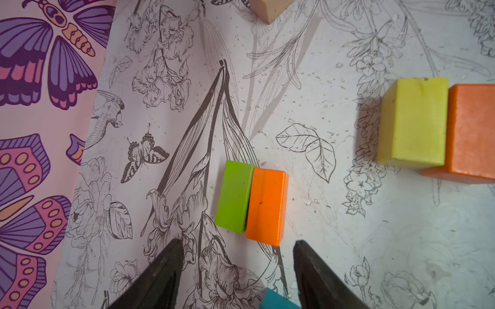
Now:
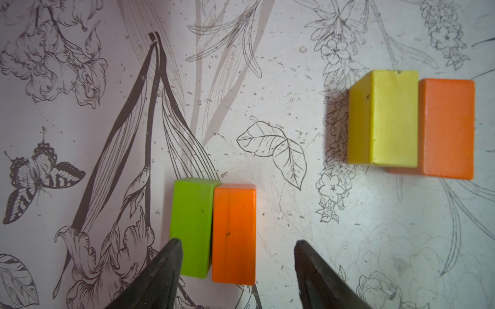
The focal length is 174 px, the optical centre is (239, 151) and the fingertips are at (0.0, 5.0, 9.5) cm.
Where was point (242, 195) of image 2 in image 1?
[274, 175]
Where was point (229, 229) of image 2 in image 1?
[261, 200]
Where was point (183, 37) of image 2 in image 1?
[242, 61]
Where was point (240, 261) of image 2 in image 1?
[268, 226]
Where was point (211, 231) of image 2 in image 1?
[248, 199]
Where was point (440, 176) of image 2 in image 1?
[481, 180]
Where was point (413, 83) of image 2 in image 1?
[442, 88]
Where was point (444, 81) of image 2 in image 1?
[478, 86]
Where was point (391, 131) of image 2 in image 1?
[415, 131]
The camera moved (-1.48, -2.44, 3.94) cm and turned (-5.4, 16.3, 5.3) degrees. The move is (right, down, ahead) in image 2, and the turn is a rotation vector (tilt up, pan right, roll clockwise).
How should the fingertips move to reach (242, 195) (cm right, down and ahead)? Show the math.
Same point in image 1: (274, 175)
Lens distortion: small
Without the rotation = (274, 175) rotated by (5.4, -16.3, -5.3) degrees = (225, 157)
Parallax in y = 157 − 195 = -38 px
Pixels from centre = 157 − 151 = 6 px
Depth = (focal length × move down − pixels from centre × move ahead) / parallax = (174 × (-2.44) − 6 × 3.94) / (-38) = (-424.56 − 23.64) / (-38) = -448.2 / (-38) = 11.8 cm
Right of the camera ≈ 0.2 cm
Down from the camera ≈ 2.8 cm
From the fingertips = (right, down, depth) − fingertips = (0.2, 2.8, 11.8) − (0.0, 5.0, 9.5) = (0.2, -2.2, 2.3) cm
Would closing now pinch that exact spot? no
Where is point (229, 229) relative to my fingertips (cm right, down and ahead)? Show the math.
Same point in image 1: (261, 200)
Lens distortion: small
Without the rotation = (261, 200) rotated by (5.4, -16.3, -5.3) degrees = (215, 183)
Parallax in y = 183 − 229 = -46 px
Pixels from centre = 183 − 151 = 32 px
Depth = (focal length × move down − pixels from centre × move ahead) / parallax = (174 × (-2.44) − 32 × 3.94) / (-46) = (-424.56 − 126.08) / (-46) = -550.64 / (-46) = 12.0 cm
Right of the camera ≈ -0.7 cm
Down from the camera ≈ 5.1 cm
From the fingertips = (right, down, depth) − fingertips = (-0.7, 5.1, 12.0) − (0.0, 5.0, 9.5) = (-0.7, 0.1, 2.5) cm
Would closing now pinch that exact spot? no
